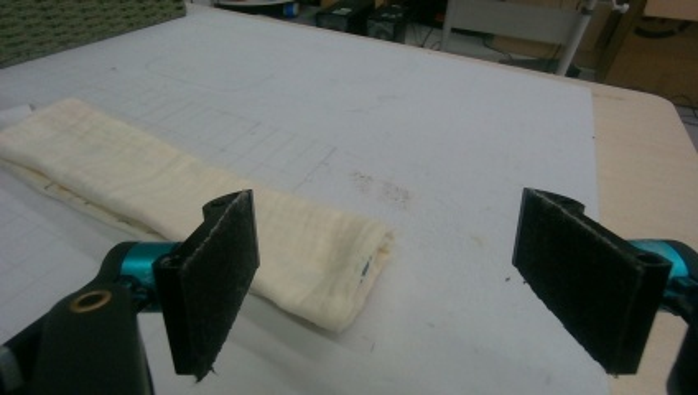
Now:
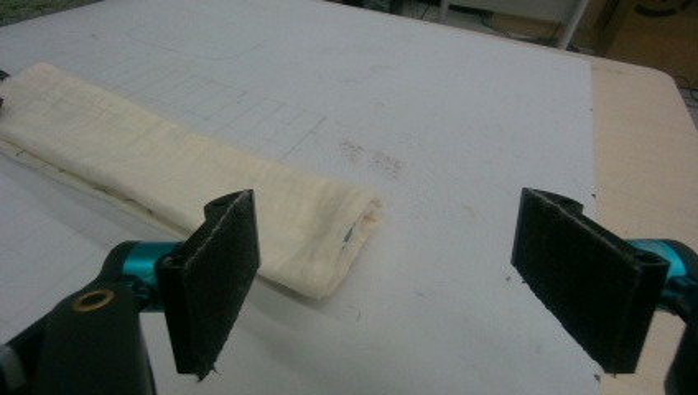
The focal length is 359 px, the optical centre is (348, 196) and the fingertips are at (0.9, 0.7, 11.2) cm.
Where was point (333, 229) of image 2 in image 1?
[351, 263]
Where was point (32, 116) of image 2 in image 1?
[61, 148]
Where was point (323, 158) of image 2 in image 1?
[335, 189]
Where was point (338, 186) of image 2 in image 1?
[353, 219]
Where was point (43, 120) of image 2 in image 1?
[72, 153]
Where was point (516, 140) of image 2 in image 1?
[520, 169]
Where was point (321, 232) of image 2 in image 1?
[339, 266]
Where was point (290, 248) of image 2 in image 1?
[310, 281]
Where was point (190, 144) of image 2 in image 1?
[209, 177]
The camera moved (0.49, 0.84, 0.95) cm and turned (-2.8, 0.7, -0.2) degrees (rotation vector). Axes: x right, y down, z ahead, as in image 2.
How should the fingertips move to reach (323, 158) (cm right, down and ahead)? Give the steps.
In image 1: (335, 189)
Lens distortion: small
With the camera's turn undone = (335, 189) rotated by (2.8, -0.7, 0.2) degrees = (331, 171)
Parallax in y = 171 - 158 = 13 px
Pixels from centre = 171 - 196 = -25 px
Depth = (focal length * move down - pixels from centre * move ahead) / parallax = (359 * 0.84 - (-25) * 0.95) / 13 = (301.56 - (-23.75)) / 13 = 325.31 / 13 = 25.0 cm
Right of the camera = (x - centre x) * depth / focal length = (323 - 348) * 25.0 / 359 = -1.7 cm
Down from the camera = (y - centre y) * depth / focal length = (158 - 196) * 25.0 / 359 = -2.6 cm
Offset = (right, down, depth) - fingertips = (-1.7, -2.6, 25.0) - (0.9, 0.7, 11.2) = (-2.6, -3.3, 13.8) cm
Would the fingertips close on that exact spot? no
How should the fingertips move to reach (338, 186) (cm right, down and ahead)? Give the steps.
In image 1: (353, 219)
Lens distortion: small
With the camera's turn undone = (353, 219) rotated by (2.8, -0.7, 0.2) degrees = (349, 201)
Parallax in y = 201 - 186 = 15 px
Pixels from centre = 201 - 196 = 5 px
Depth = (focal length * move down - pixels from centre * move ahead) / parallax = (359 * 0.84 - 5 * 0.95) / 15 = (301.56 - 4.75) / 15 = 296.81 / 15 = 19.8 cm
Right of the camera = (x - centre x) * depth / focal length = (338 - 348) * 19.8 / 359 = -0.6 cm
Down from the camera = (y - centre y) * depth / focal length = (186 - 196) * 19.8 / 359 = -0.6 cm
Offset = (right, down, depth) - fingertips = (-0.6, -0.6, 19.8) - (0.9, 0.7, 11.2) = (-1.5, -1.3, 8.6) cm
Would the fingertips close on that exact spot? no
